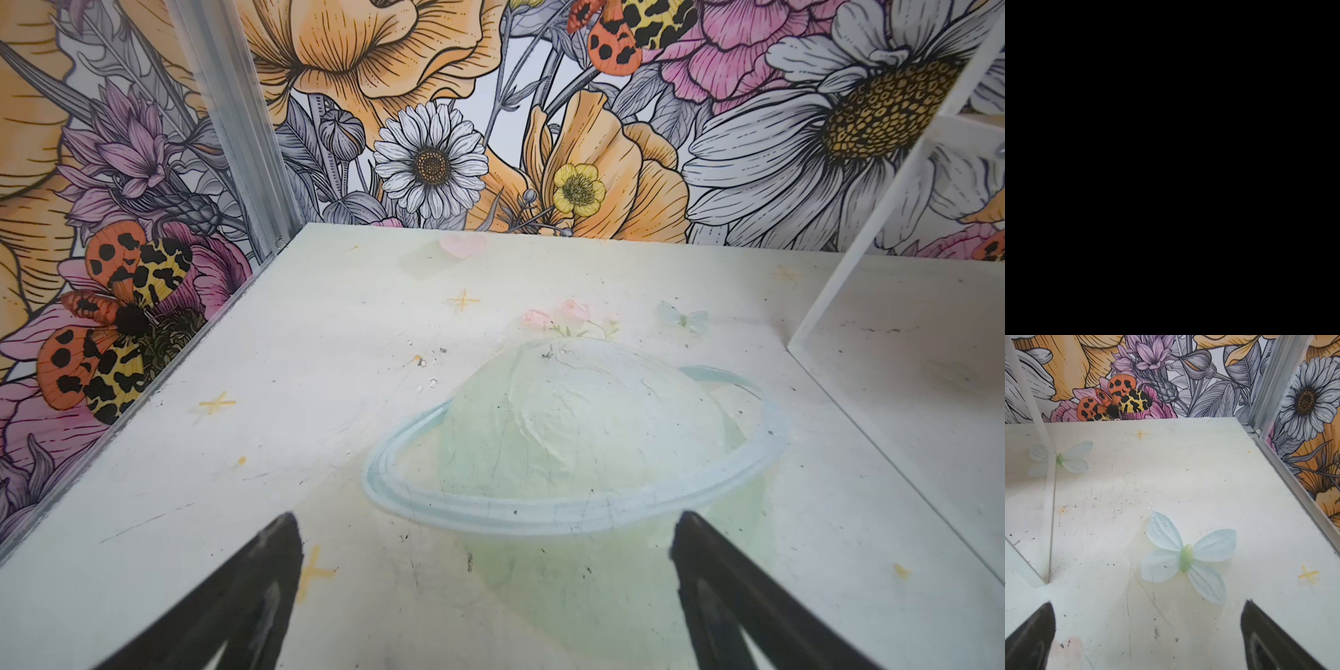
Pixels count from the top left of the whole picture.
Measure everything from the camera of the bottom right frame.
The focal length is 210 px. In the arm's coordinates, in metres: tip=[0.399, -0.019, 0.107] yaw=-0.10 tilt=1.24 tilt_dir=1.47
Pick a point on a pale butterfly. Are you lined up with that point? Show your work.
Pale butterfly: at (1187, 556)
Going straight down, the gripper lands at: (1146, 656)
Offset right in the picture ≈ 0.045 m
Offset up in the picture ≈ 0.083 m
Picture right, in the arm's axes = (cos(yaw), sin(yaw)) = (cos(-0.10), sin(-0.10)) = (0.995, -0.100)
Picture up, in the arm's axes = (-sin(yaw), cos(yaw)) = (0.100, 0.995)
Move = offset right * picture right + offset up * picture up = 0.045 * (0.995, -0.100) + 0.083 * (0.100, 0.995) = (0.053, 0.078) m
Goal = tip + move = (0.399, -0.019) + (0.053, 0.078) = (0.452, 0.059) m
Length of the move = sqrt(0.053^2 + 0.078^2) = 0.094 m
Lined up (within 0.02 m)? 0.094 >= 0.02, so no
